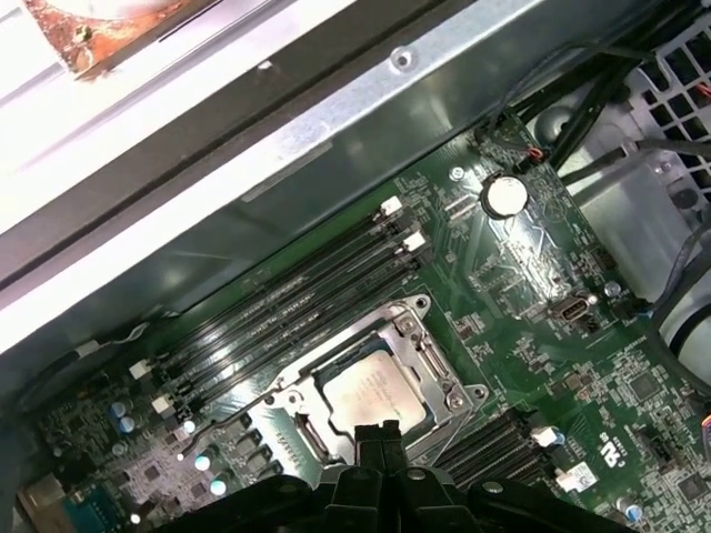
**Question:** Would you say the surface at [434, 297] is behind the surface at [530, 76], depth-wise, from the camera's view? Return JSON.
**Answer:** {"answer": true}

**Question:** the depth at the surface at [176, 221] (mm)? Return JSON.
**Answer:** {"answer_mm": 82}

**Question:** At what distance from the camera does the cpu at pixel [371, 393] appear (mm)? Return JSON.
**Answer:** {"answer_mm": 221}

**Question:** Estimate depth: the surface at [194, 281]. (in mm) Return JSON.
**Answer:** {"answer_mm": 188}

